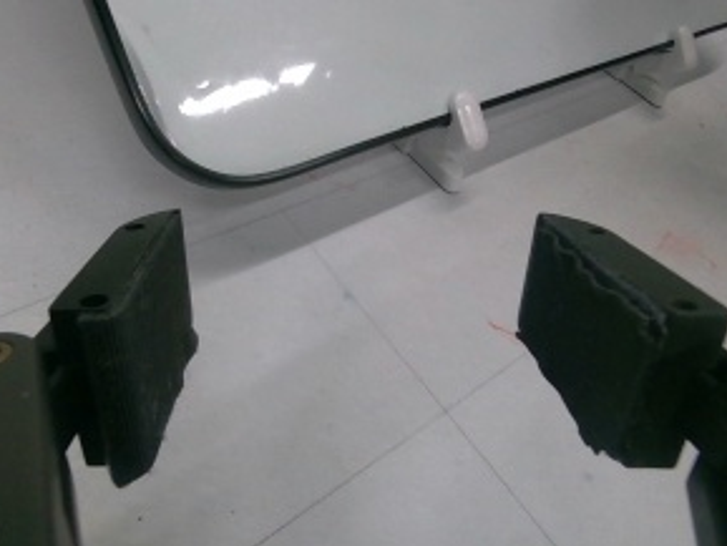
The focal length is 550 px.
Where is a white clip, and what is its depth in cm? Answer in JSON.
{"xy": [441, 147], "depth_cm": 21.5}
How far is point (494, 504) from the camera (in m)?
0.155
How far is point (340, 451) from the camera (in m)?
0.154
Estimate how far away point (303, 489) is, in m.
0.146
